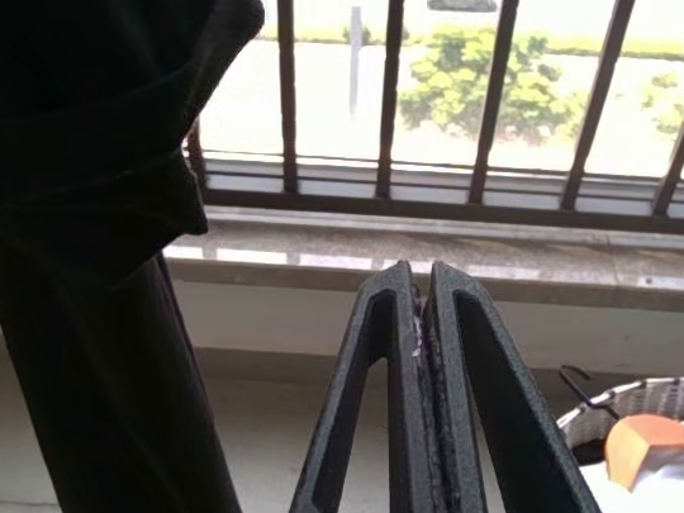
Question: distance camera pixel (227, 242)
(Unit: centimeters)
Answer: approx. 123 centimeters

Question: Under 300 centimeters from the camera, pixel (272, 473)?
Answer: yep

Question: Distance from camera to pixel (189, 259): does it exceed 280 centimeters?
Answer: nope

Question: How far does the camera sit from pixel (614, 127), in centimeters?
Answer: approx. 123 centimeters

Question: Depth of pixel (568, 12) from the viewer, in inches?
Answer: approx. 44 inches

